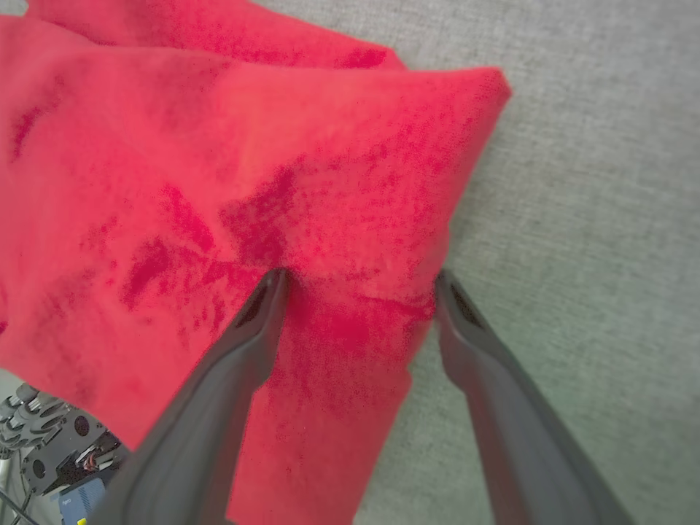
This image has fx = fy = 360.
As seen in the photo, which lies farther from the camera: pixel 607,413 or pixel 92,208? -> Pixel 92,208
Which of these two is further from the camera: pixel 523,393, pixel 646,220? -> Pixel 646,220
How far does the camera sit from pixel 159,213 (centimeters)? Roughly is fine. -> Roughly 12 cm
How far off is pixel 488,312 from whoever took this picture (centimeters)? Roughly is fine. -> Roughly 11 cm
Depth reading at pixel 580,141 (centimeters)? Roughly is fine. -> Roughly 10 cm
how far is pixel 607,413 from pixel 523,393 in real life
Use centimeters. Roughly is fine. -> Roughly 6 cm
